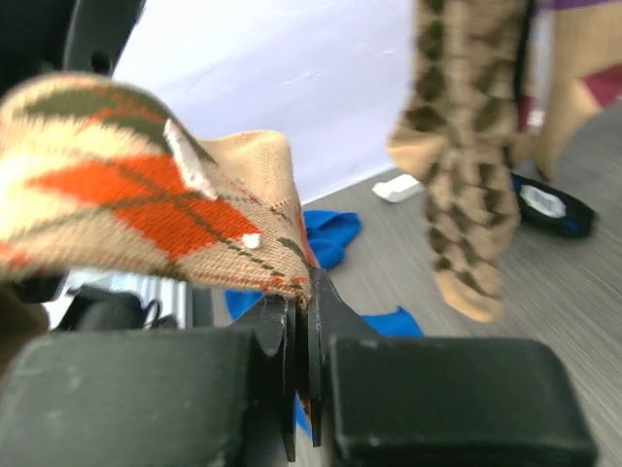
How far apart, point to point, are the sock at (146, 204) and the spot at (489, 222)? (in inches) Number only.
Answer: 10
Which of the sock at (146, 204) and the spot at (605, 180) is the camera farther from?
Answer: spot at (605, 180)
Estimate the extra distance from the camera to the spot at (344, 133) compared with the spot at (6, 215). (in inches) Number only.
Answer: 23
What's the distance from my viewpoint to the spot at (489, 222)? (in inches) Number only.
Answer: 11
